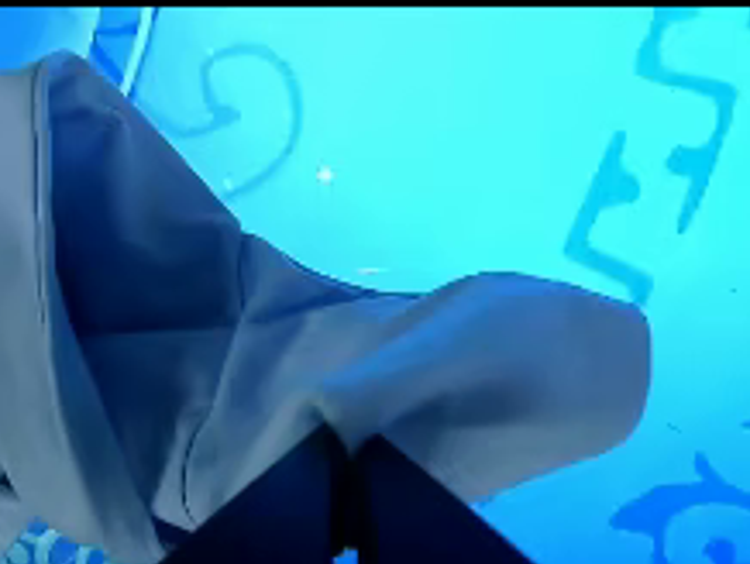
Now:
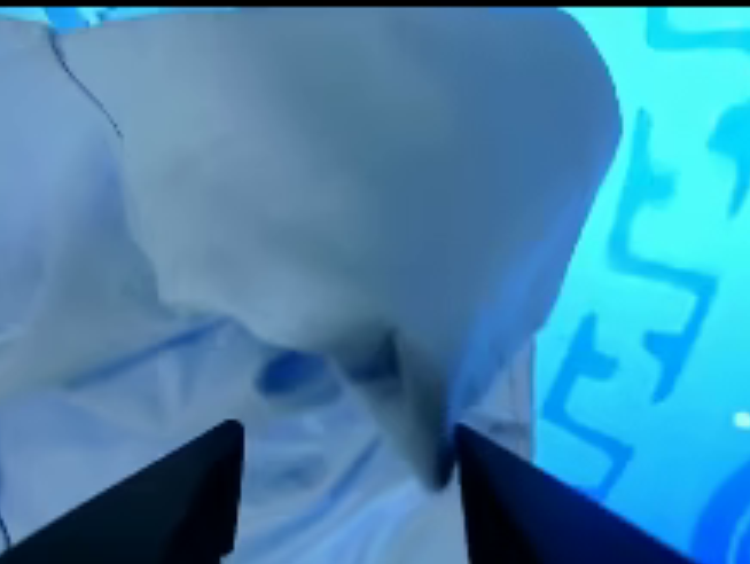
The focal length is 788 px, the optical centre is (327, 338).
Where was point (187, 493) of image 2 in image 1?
on the gripper
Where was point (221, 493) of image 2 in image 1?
on the gripper
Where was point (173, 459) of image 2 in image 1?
on the gripper
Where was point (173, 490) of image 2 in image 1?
on the gripper
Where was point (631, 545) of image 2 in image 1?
on the gripper
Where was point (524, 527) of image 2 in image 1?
on the gripper
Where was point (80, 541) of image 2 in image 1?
on the gripper
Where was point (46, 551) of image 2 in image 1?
on the gripper
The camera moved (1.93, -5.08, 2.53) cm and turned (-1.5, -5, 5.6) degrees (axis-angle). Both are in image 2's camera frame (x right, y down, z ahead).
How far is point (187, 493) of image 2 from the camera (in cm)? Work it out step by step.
Match in image 1: it moves with the camera, so can't triangulate
Depth ≈ 12.8 cm
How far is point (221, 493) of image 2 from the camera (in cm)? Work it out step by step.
Match in image 1: it moves with the camera, so can't triangulate
Depth ≈ 14.9 cm
